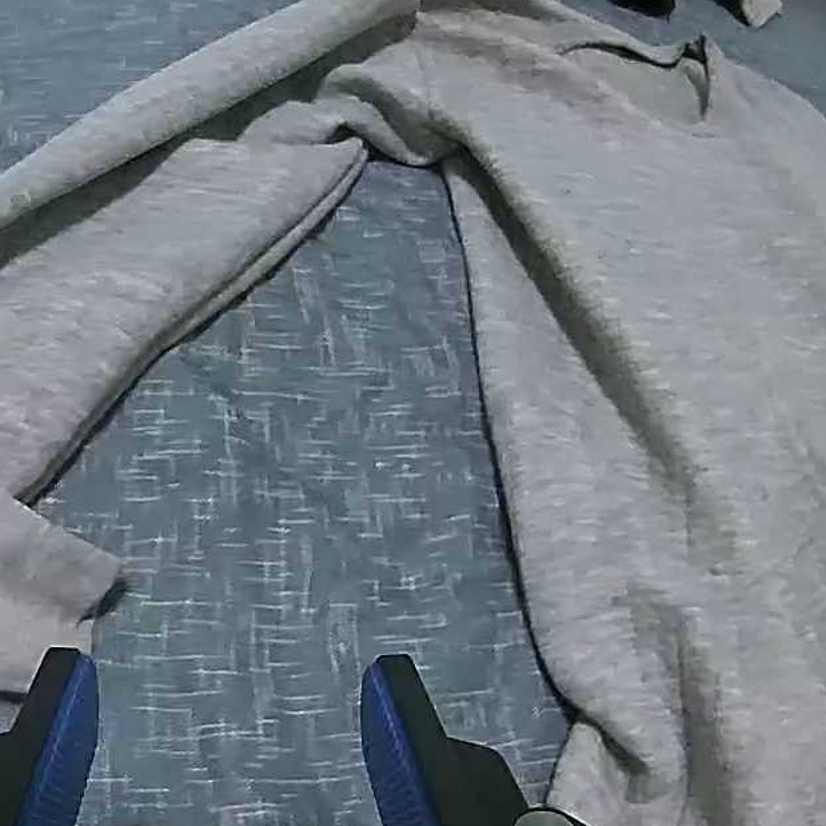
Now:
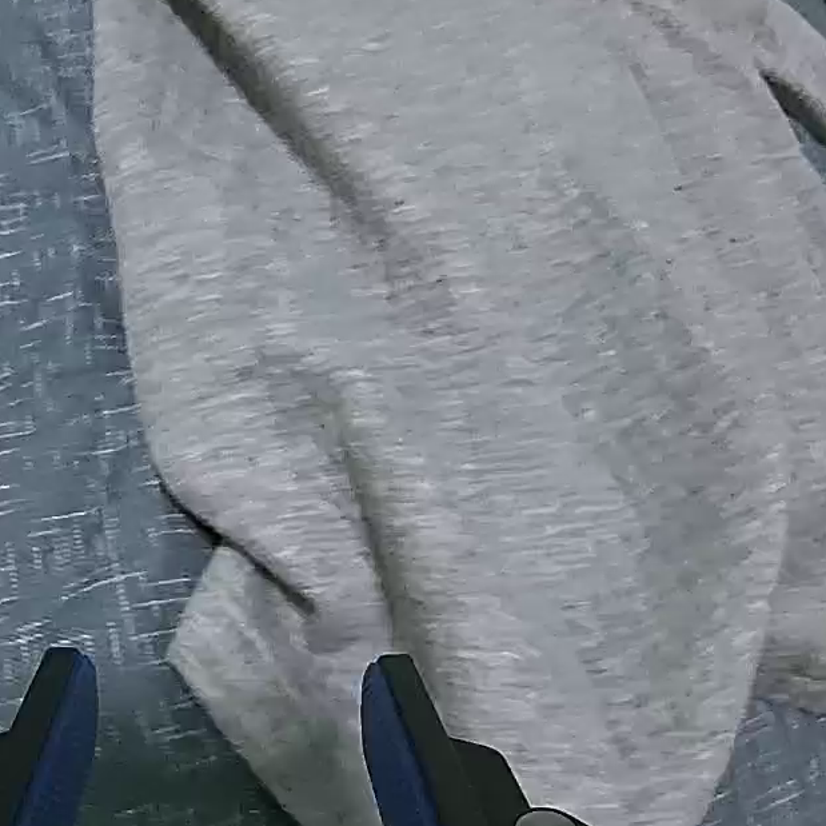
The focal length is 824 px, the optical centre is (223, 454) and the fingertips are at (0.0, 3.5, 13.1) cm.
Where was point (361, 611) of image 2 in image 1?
[670, 775]
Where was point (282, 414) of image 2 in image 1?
[636, 631]
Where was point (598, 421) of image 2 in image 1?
[815, 641]
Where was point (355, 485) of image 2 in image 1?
[682, 686]
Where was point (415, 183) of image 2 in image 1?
[710, 450]
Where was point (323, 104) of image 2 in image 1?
[652, 379]
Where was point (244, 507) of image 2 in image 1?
[610, 698]
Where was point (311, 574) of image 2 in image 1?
[648, 747]
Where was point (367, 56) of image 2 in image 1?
[661, 327]
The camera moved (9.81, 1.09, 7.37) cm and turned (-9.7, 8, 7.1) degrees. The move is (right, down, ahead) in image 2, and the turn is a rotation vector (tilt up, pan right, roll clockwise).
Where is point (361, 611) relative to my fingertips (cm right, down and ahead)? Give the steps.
Same point in image 1: (670, 775)
Lens distortion: too large to triangulate
Depth by eye ≈ 20.7 cm
Right of the camera ≈ 3.5 cm
Down from the camera ≈ 4.1 cm
From the fingertips = (right, down, depth) − fingertips = (3.5, 4.1, 20.7) − (0.0, 3.5, 13.1) = (3.5, 0.6, 7.6) cm
Between the fingers? no
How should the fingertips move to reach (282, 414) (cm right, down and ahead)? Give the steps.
Same point in image 1: (636, 631)
Lens distortion: too large to triangulate
Depth by eye ≈ 21.5 cm
Right of the camera = (x − centre x) × depth / focal length = (282 − 223) × 21.5 / 824 = 1.5 cm
Down from the camera = (y − centre y) × depth / focal length = (414 − 454) × 21.5 / 824 = -1.0 cm
From the fingertips = (right, down, depth) − fingertips = (1.5, -1.0, 21.5) − (0.0, 3.5, 13.1) = (1.5, -4.5, 8.4) cm
Between the fingers? no
